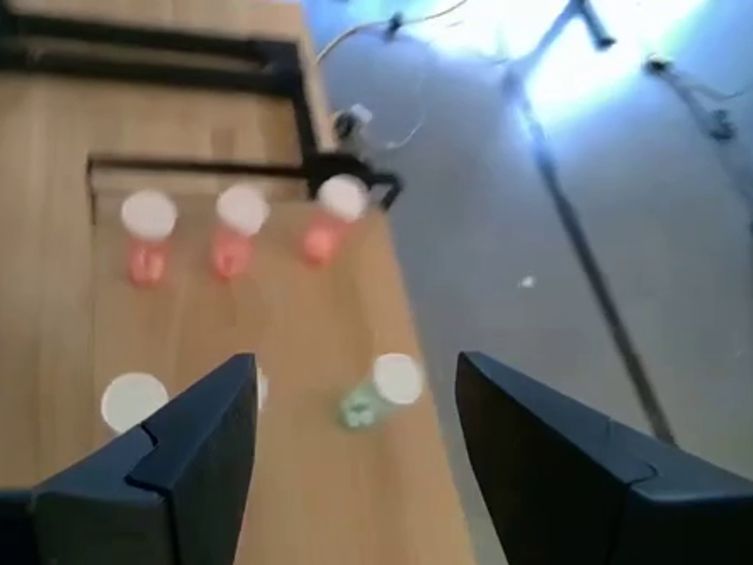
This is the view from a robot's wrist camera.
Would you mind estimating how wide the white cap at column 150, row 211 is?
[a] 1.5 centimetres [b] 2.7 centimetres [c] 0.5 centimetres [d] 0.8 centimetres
b
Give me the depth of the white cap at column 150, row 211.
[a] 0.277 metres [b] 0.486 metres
a
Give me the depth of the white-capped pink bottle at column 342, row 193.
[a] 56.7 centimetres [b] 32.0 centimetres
b
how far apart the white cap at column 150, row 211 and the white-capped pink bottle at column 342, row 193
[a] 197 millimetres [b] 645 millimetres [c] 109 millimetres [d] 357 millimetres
c
